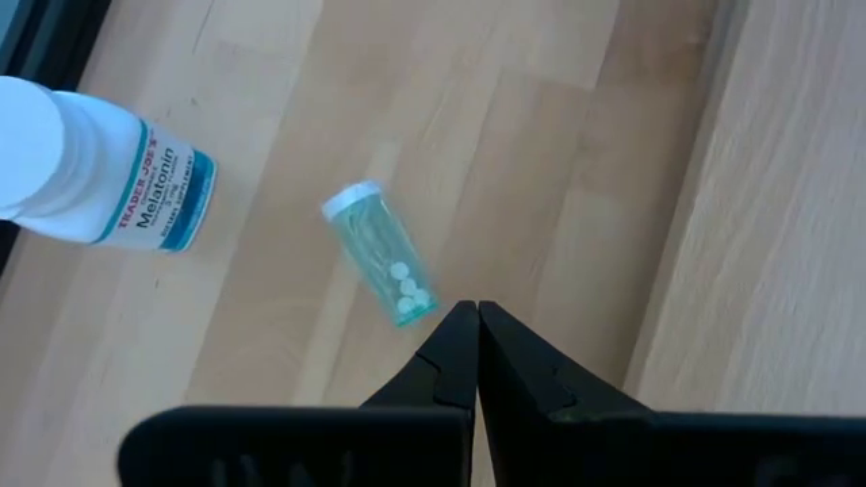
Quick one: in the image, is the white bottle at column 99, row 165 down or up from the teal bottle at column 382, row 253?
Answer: up
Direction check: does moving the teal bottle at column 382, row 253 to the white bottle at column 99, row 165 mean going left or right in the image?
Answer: left
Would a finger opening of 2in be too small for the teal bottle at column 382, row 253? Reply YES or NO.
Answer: NO
